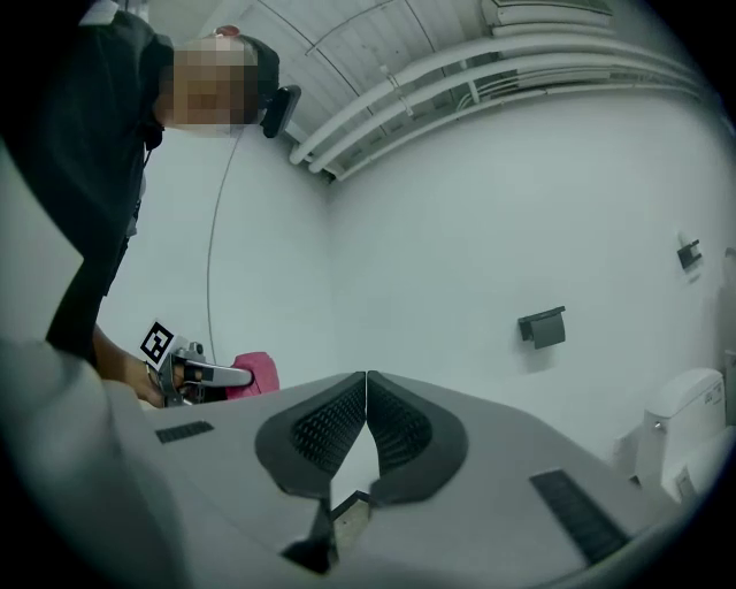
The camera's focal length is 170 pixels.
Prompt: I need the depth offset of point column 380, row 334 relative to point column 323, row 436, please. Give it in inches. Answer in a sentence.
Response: The depth of point column 380, row 334 exceeds that of point column 323, row 436 by 37.1 in.

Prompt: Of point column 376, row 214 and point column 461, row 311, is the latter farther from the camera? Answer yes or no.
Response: No

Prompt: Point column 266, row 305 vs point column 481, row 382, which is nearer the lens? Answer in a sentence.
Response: Between point column 266, row 305 and point column 481, row 382, the one closer to the camera is point column 481, row 382.

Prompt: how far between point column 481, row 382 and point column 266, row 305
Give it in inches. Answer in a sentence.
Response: In the real scene, point column 481, row 382 and point column 266, row 305 are separated by 43.8 in, point to point.

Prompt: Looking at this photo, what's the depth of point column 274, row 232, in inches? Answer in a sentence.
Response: From the lens, point column 274, row 232 is about 39.8 in away.

